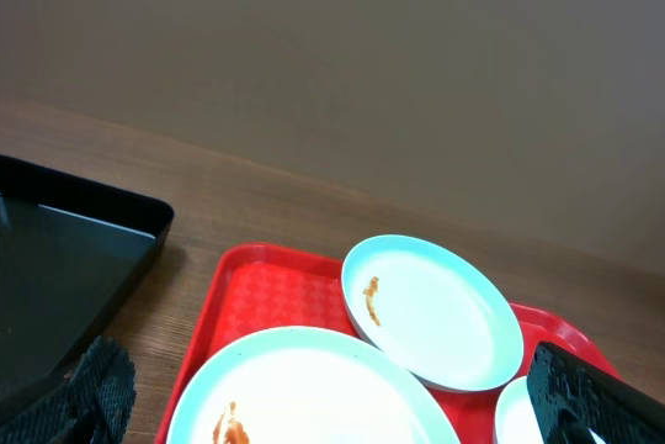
Question: Check the distance from my fingertips to the red tray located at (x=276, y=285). Give it in centimetres.
Answer: Approximately 28.6cm.

